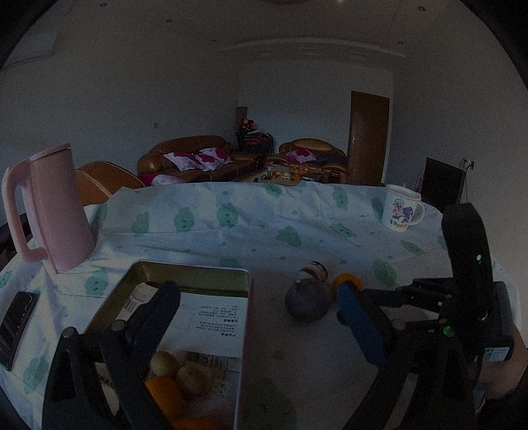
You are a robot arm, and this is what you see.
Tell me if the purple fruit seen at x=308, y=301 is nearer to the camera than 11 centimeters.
nope

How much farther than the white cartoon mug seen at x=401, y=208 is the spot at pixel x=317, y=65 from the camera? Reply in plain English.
The range offset of the spot at pixel x=317, y=65 beyond the white cartoon mug seen at x=401, y=208 is 286.7 centimeters.

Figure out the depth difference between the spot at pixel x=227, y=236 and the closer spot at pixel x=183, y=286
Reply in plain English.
How much farther the spot at pixel x=227, y=236 is than the spot at pixel x=183, y=286 from the camera: 12.4 centimeters.

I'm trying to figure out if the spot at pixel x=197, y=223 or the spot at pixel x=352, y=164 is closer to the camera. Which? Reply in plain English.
Depth-wise, of the spot at pixel x=197, y=223 and the spot at pixel x=352, y=164, the nearer is the spot at pixel x=197, y=223.

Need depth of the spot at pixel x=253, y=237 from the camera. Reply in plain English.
The z-distance from the camera to the spot at pixel x=253, y=237 is 36.7 centimeters.

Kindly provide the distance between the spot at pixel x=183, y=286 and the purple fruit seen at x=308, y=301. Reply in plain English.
The 3D distance between the spot at pixel x=183, y=286 and the purple fruit seen at x=308, y=301 comes to 15.6 centimeters.

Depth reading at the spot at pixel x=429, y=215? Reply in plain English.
Relative to the camera, the spot at pixel x=429, y=215 sits at a depth of 39.4 centimeters.

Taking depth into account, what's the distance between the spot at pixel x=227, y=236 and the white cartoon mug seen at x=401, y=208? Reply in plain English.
As the crow flies, the spot at pixel x=227, y=236 to the white cartoon mug seen at x=401, y=208 is 39.0 centimeters.

